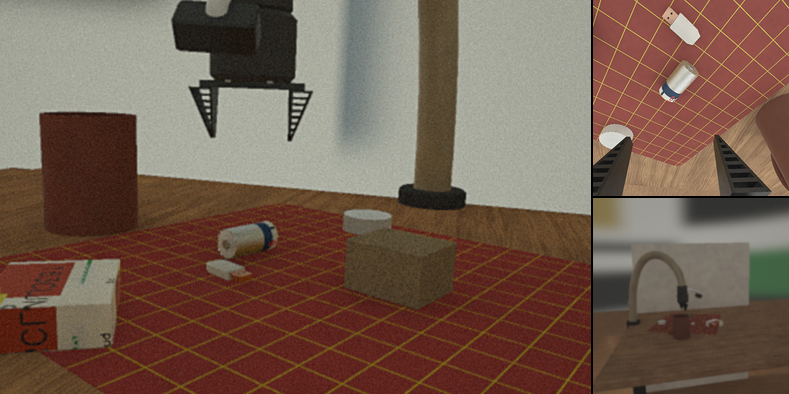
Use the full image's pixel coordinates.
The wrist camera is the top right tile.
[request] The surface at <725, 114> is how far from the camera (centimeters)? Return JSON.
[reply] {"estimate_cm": 24.0}
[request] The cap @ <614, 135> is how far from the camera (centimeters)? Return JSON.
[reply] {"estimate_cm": 23.6}
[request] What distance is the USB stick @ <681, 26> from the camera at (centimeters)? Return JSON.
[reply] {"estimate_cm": 14.9}
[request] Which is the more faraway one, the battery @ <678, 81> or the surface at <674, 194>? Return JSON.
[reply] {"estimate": "surface at <674, 194>"}
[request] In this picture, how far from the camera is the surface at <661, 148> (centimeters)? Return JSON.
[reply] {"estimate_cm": 29.0}
